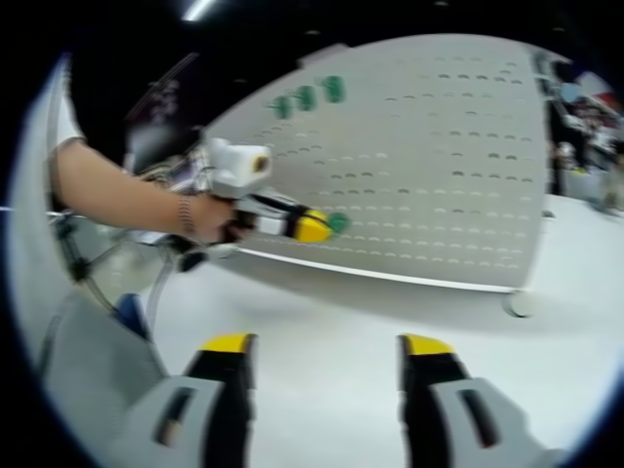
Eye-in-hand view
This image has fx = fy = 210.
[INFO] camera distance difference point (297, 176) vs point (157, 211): 13.6 centimetres
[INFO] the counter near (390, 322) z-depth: 25.5 centimetres
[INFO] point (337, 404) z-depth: 16.2 centimetres
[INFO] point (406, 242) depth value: 29.7 centimetres
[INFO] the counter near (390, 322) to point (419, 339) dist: 18.0 centimetres
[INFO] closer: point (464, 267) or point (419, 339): point (419, 339)
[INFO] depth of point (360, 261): 36.1 centimetres
